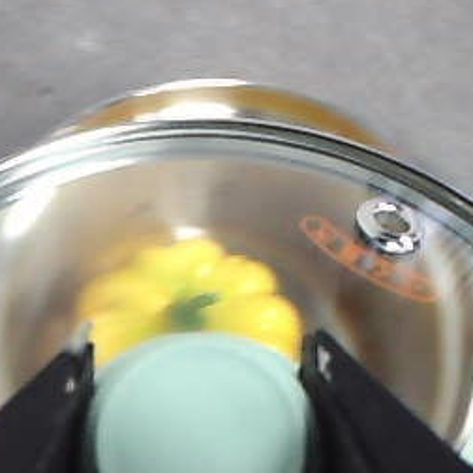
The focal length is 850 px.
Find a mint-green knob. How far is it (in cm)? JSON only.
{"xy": [199, 458], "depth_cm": 9.8}
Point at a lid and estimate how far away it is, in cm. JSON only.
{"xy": [263, 233], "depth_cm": 16.9}
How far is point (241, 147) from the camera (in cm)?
17.4
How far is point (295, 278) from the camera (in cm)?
16.4
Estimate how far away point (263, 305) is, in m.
0.16
